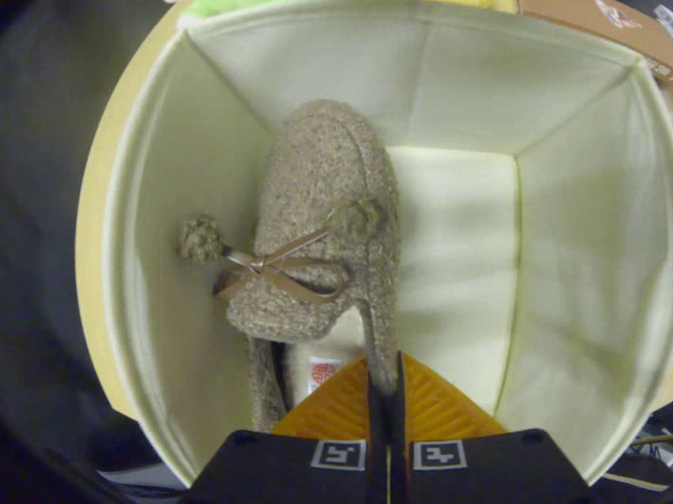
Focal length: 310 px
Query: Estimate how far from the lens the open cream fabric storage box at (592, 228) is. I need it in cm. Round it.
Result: 12 cm
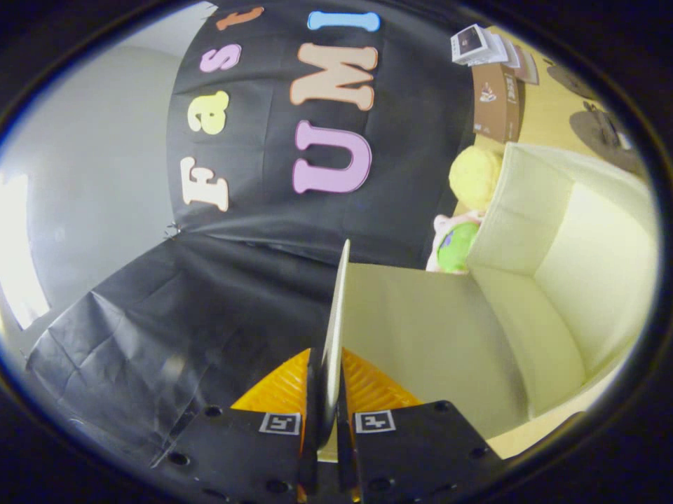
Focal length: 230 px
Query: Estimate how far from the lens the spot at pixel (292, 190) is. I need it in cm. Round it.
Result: 80 cm
